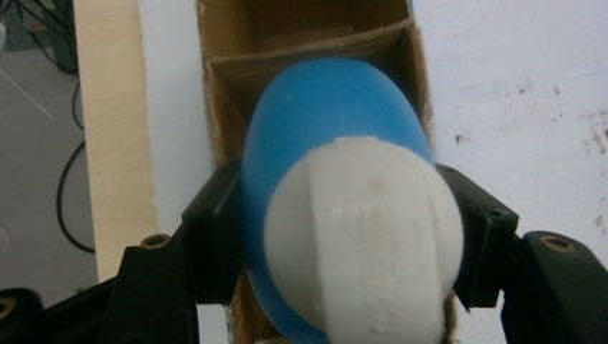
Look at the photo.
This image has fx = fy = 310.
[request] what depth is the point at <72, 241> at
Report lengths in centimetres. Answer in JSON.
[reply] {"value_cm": 102.9}
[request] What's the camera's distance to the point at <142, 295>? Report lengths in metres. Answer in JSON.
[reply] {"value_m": 0.056}
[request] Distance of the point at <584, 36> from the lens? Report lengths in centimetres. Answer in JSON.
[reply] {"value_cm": 29.4}
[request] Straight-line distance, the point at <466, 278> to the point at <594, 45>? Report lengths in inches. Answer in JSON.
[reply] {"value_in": 13.7}
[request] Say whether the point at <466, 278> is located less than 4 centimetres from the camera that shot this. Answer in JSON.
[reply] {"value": false}
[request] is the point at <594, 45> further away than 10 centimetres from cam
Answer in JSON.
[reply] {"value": true}
